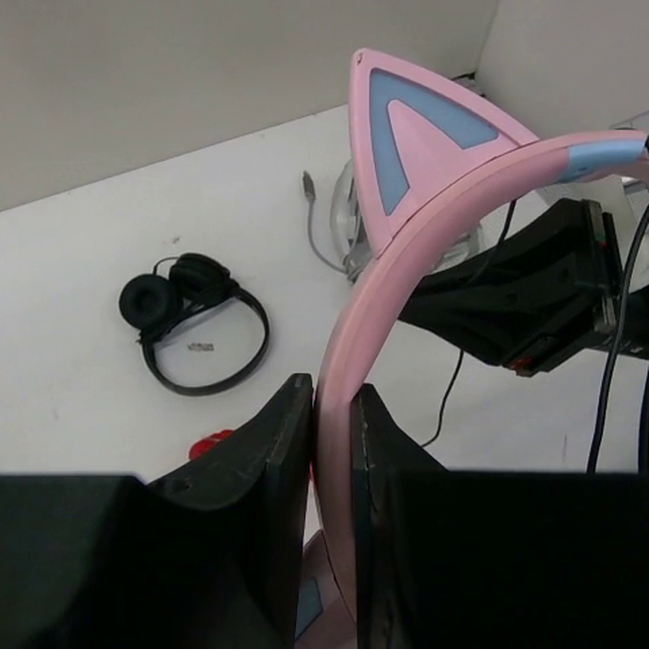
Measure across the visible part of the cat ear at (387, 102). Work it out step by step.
True size ≈ 4.0 cm
Opposite edges: (354, 57), (447, 185)
Size in the image = √((447 − 354)² + (185 − 57)²) = 158 px
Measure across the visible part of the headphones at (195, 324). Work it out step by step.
True size ≈ 14.4 cm
Opposite edges: (143, 359), (246, 290)
Size in the image = √((246 − 143)² + (359 − 290)²) = 124 px
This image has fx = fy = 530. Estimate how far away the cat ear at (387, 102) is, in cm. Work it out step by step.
Distance from the camera = focal length × true size / size in the image = 530 × 4.0 / 158 = 13.4 cm
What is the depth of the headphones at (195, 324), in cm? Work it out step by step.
Distance from the camera = focal length × true size / size in the image = 530 × 14.4 / 124 = 61.5 cm
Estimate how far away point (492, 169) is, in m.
0.131
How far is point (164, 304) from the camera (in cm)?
61.1
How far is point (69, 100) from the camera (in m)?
0.631
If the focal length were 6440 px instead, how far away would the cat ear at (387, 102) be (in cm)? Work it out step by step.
Distance from the camera = focal length × true size / size in the image = 6440 × 4.0 / 158 = 163.0 cm
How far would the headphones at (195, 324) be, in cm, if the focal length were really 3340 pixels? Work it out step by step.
Distance from the camera = focal length × true size / size in the image = 3340 × 14.4 / 124 = 387.9 cm
